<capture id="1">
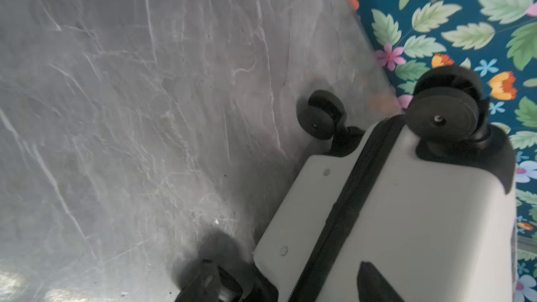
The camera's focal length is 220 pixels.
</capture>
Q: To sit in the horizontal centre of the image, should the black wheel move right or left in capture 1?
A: left
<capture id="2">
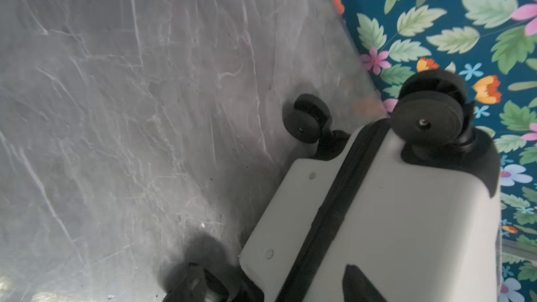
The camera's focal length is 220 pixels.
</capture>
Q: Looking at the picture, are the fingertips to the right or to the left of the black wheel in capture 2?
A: left
